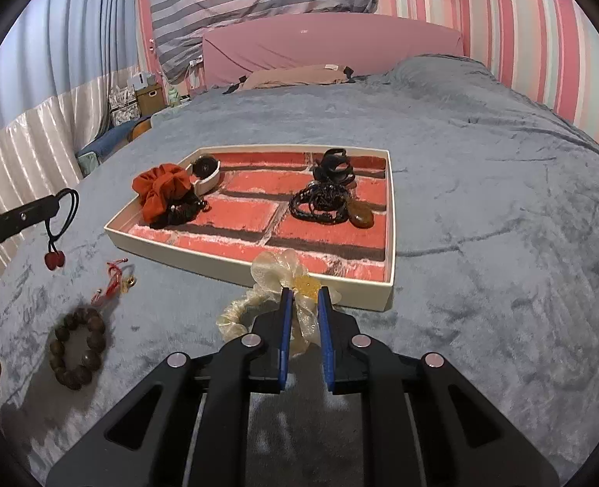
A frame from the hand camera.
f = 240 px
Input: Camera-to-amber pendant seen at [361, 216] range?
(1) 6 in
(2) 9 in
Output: (2) 9 in
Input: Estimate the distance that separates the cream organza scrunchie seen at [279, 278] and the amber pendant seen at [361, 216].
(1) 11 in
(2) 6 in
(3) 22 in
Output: (2) 6 in
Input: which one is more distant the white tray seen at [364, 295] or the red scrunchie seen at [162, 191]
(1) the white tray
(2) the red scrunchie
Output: (2) the red scrunchie
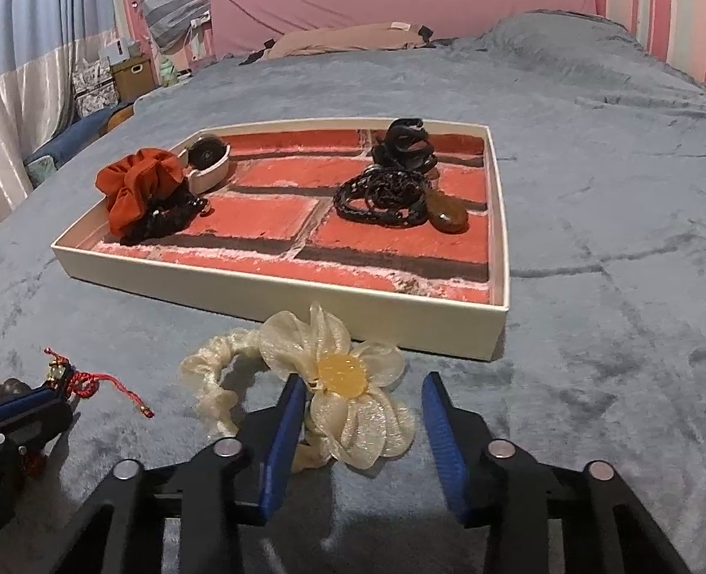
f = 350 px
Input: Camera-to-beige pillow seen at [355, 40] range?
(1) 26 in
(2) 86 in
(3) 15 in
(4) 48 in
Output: (4) 48 in
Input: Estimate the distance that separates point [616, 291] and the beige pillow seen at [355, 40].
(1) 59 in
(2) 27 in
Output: (1) 59 in
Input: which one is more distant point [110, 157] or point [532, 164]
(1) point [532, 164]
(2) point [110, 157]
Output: (2) point [110, 157]
